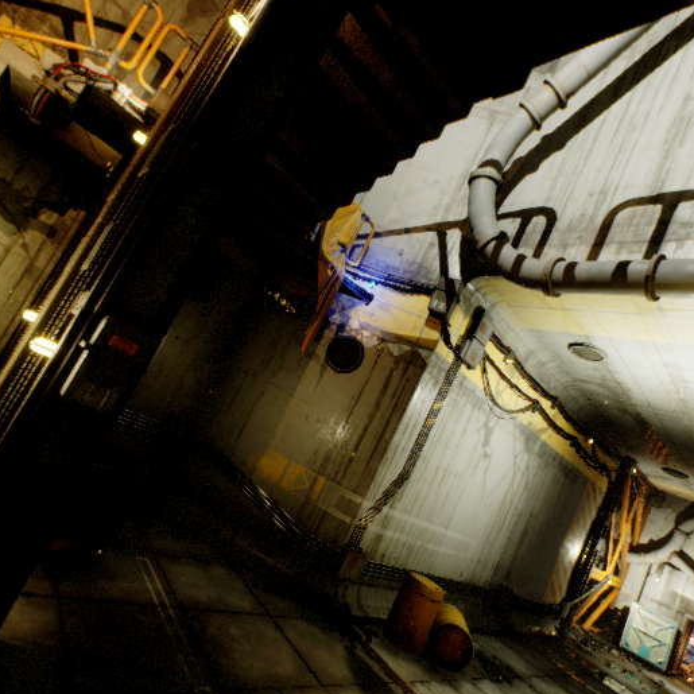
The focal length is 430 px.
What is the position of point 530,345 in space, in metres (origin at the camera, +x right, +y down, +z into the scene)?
(4.65, -0.01, 10.74)

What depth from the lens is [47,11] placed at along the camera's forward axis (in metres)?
7.48

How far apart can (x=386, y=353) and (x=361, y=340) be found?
615 millimetres

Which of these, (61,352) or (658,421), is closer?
(61,352)

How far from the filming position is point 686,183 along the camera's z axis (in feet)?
21.9

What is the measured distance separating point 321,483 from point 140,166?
20.0ft

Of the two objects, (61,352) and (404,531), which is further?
(404,531)

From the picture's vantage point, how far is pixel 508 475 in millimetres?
11291

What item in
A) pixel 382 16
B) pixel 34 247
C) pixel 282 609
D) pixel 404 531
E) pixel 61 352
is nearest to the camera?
pixel 61 352

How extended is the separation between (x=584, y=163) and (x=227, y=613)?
388 inches

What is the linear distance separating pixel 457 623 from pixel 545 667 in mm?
4751

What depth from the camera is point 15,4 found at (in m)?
7.25

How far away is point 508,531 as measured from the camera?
11.7 metres

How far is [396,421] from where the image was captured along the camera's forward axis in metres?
8.57

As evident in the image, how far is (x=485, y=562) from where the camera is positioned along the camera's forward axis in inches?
443

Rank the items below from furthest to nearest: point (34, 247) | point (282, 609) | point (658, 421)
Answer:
1. point (658, 421)
2. point (34, 247)
3. point (282, 609)

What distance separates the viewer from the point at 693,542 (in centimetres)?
1769

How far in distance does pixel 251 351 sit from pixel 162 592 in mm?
5161

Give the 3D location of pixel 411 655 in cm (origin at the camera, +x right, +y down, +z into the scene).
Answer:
(118, 555, 733)

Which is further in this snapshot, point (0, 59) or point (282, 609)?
point (282, 609)

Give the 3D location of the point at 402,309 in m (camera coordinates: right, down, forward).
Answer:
(1.21, -0.78, 9.28)

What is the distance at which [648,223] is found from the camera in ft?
22.3

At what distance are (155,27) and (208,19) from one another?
2.77 meters
